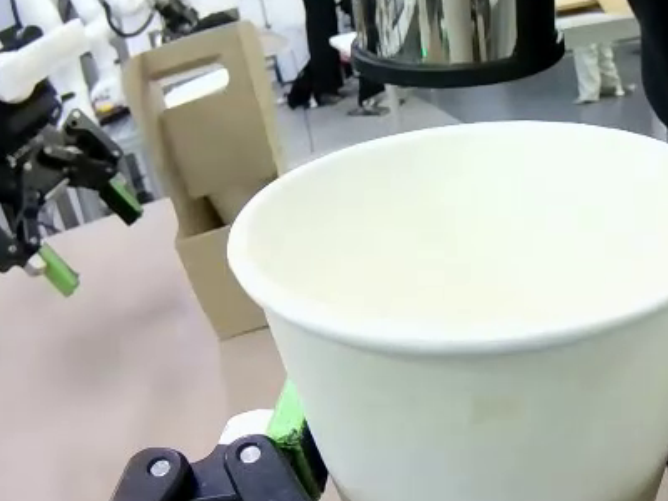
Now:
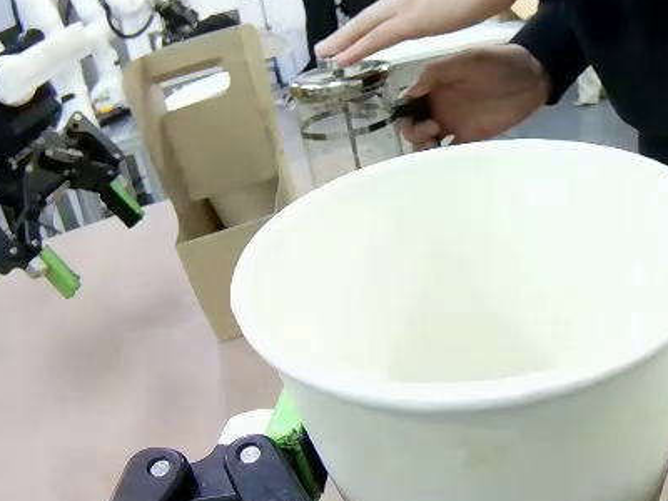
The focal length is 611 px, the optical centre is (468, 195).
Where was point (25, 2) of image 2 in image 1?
[25, 1]
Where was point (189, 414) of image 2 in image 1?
[189, 412]
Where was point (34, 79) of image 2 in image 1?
[32, 76]
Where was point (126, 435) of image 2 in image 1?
[126, 435]
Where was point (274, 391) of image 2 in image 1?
[275, 391]
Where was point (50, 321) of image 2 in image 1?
[50, 319]
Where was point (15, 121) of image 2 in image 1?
[14, 118]
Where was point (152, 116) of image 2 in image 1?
[151, 113]
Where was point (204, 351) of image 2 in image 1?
[204, 349]
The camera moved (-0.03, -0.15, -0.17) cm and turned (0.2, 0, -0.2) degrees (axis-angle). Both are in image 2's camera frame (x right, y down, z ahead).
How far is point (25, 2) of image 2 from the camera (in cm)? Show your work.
In image 1: (25, 1)
Lens distortion: too large to triangulate
Depth: about 155.7 cm
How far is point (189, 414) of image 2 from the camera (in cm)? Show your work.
In image 1: (189, 412)
Lens distortion: too large to triangulate
Depth: about 37.3 cm
